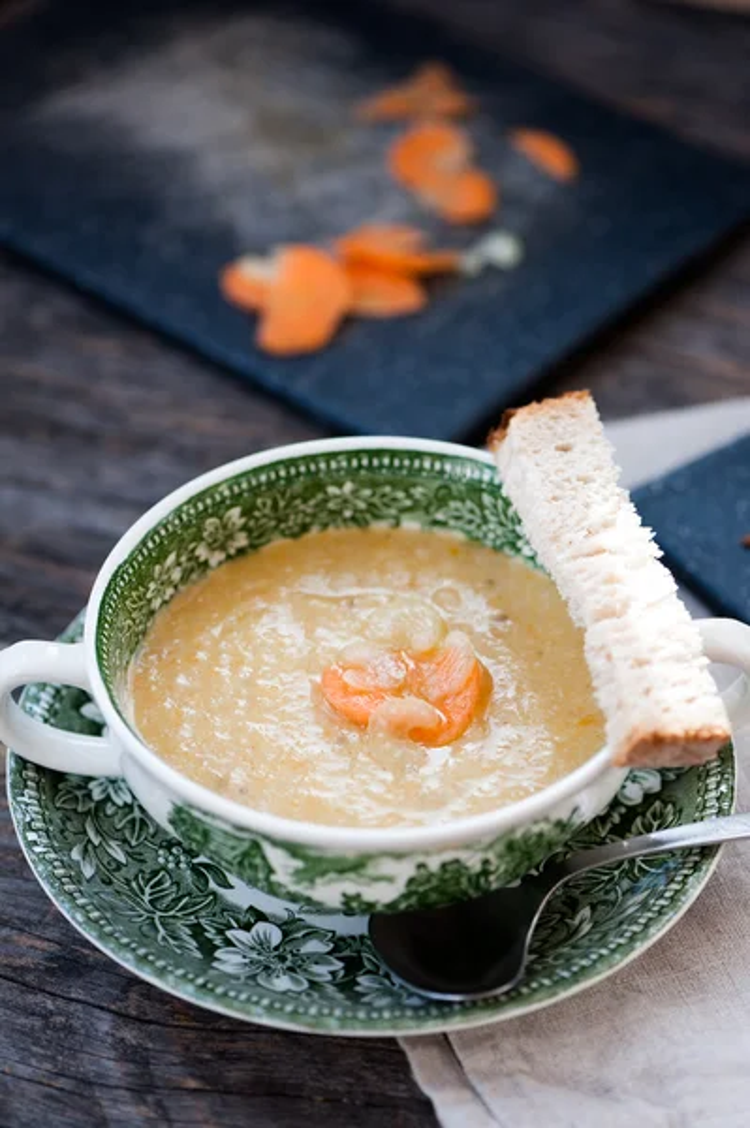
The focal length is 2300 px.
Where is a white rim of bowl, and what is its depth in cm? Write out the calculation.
Pixel: (273, 820)
Edge pixels: (149, 512), (453, 843)
Apparent size = sqrt((453 - 149)**2 + (843 - 512)**2) = 449 px
Actual size ~ 9.0 cm
Depth = focal length * actual size / apparent size = 2300 * 9.0 / 449 = 46.1 cm
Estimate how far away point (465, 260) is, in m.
0.80
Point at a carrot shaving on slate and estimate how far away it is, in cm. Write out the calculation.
Pixel: (395, 250)
Edge pixels: (337, 239), (459, 262)
Apparent size = sqrt((459 - 337)**2 + (262 - 239)**2) = 124 px
Actual size ~ 4.3 cm
Depth = focal length * actual size / apparent size = 2300 * 4.3 / 124 = 79.8 cm
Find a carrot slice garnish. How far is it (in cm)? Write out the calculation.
Pixel: (412, 694)
Edge pixels: (326, 700), (487, 687)
Apparent size = sqrt((487 - 326)**2 + (700 - 687)**2) = 162 px
Actual size ~ 3.6 cm
Depth = focal length * actual size / apparent size = 2300 * 3.6 / 162 = 51.1 cm
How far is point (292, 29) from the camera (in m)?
0.97
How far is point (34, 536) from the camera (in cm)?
66.5
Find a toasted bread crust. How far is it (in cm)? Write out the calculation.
Pixel: (606, 587)
Edge pixels: (534, 403), (688, 764)
Apparent size = sqrt((688 - 534)**2 + (764 - 403)**2) = 392 px
Actual size ~ 8.6 cm
Depth = focal length * actual size / apparent size = 2300 * 8.6 / 392 = 50.5 cm
